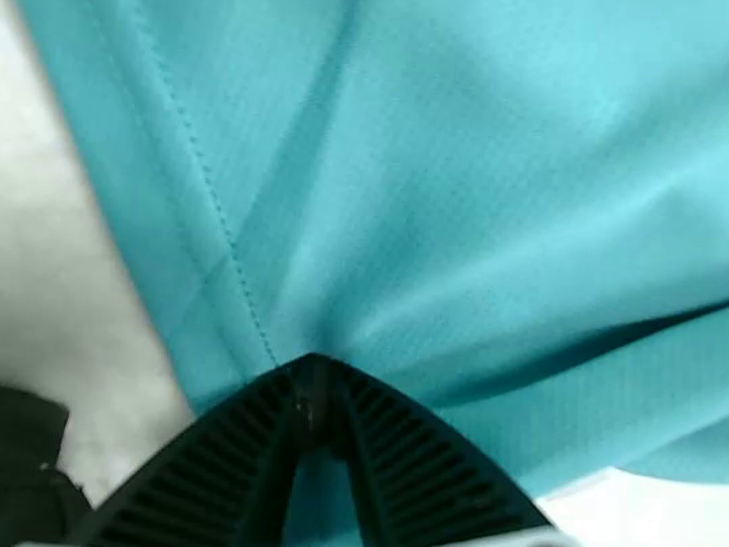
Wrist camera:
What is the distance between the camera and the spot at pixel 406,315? Estimated at 12 centimeters.
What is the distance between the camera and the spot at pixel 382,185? Estimated at 11 centimeters.
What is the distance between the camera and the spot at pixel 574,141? Estimated at 11 centimeters.
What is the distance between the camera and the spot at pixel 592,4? Estimated at 10 centimeters.
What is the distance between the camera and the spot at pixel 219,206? Estimated at 10 centimeters.
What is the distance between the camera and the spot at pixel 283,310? Estimated at 11 centimeters.
